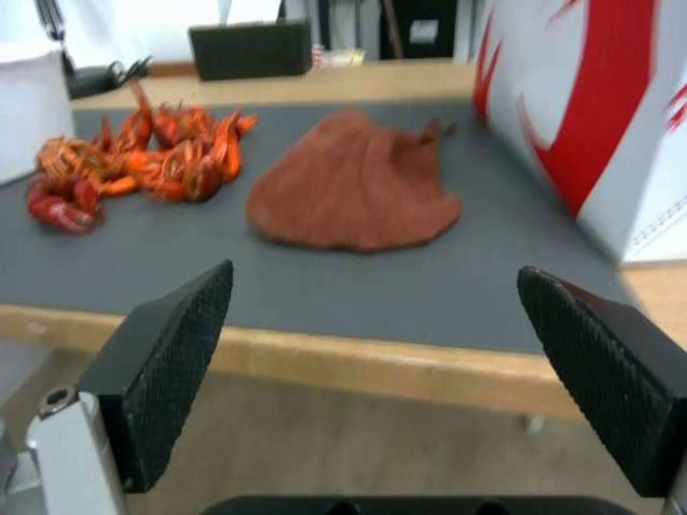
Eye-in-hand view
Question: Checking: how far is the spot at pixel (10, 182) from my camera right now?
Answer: ~385 millimeters.

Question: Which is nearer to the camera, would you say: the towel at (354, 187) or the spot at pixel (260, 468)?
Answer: The towel at (354, 187).

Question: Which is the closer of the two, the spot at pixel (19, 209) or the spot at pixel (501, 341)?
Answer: The spot at pixel (501, 341).

